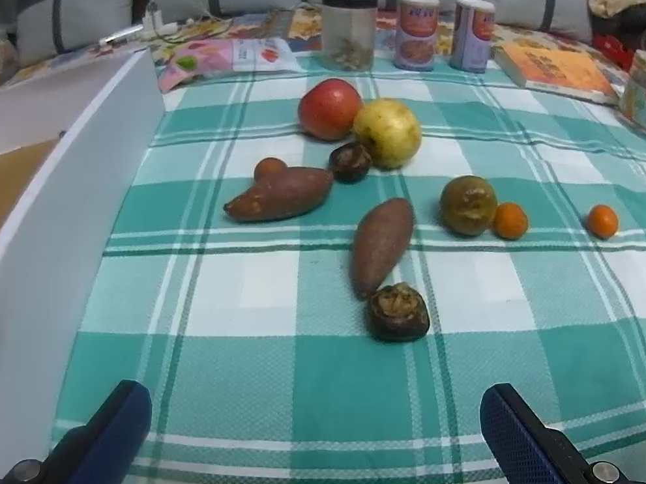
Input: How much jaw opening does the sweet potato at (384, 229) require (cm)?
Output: 3.6 centimetres, roughly.
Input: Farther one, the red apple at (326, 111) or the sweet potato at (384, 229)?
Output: My answer is the red apple.
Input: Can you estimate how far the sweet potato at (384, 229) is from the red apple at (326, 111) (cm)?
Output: approx 16.9 centimetres
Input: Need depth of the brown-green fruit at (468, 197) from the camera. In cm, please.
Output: The camera is 29.2 centimetres from the brown-green fruit at (468, 197).
